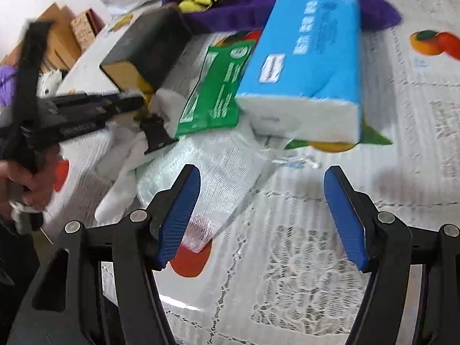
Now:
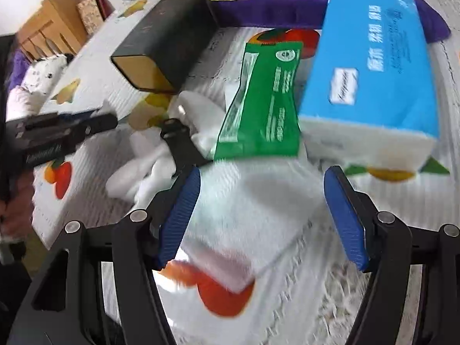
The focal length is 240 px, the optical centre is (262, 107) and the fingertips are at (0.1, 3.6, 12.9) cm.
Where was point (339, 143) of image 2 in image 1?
[276, 118]
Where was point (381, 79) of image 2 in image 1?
[303, 60]
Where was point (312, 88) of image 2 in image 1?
[247, 73]
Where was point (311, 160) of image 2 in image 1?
[258, 137]
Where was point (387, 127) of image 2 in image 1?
[307, 98]
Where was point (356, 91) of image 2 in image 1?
[280, 71]
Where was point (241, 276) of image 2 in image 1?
[199, 237]
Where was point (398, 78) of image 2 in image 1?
[320, 57]
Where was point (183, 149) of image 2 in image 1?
[156, 134]
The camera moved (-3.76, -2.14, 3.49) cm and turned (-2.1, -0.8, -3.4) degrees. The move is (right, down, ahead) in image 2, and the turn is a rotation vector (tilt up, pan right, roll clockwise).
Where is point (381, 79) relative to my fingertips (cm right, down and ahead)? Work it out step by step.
In image 1: (303, 60)
Lens distortion: too large to triangulate
Depth ≈ 13.3 cm
Right of the camera ≈ 7.3 cm
Down from the camera ≈ -1.7 cm
Offset = (right, down, depth) − fingertips = (7.3, -1.7, 13.3) − (0.1, 3.6, 12.9) = (7.2, -5.3, 0.4) cm
Between the fingers? no
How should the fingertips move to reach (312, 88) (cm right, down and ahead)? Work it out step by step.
In image 1: (247, 73)
Lens distortion: small
Corrected for the turn = (247, 73) rotated by (2.1, 0.8, 3.4) degrees = (253, 63)
Parallax in x = 253 − 312 = -59 px
Pixels from centre = 253 − 262 = -9 px
Depth = (focal length × move right − pixels from centre × move ahead) / parallax = (240 × (-3.76) − (-9) × 3.49) / (-59) = (-902.4 − (-31.41)) / (-59) = -870.99 / (-59) = 14.8 cm
Right of the camera = (x − centre x) × depth / focal length = (312 − 262) × 14.8 / 240 = 3.1 cm
Down from the camera = (y − centre y) × depth / focal length = (88 − 107) × 14.8 / 240 = -1.2 cm
Offset = (right, down, depth) − fingertips = (3.1, -1.2, 14.8) − (0.1, 3.6, 12.9) = (3.0, -4.8, 1.9) cm
Between the fingers? no
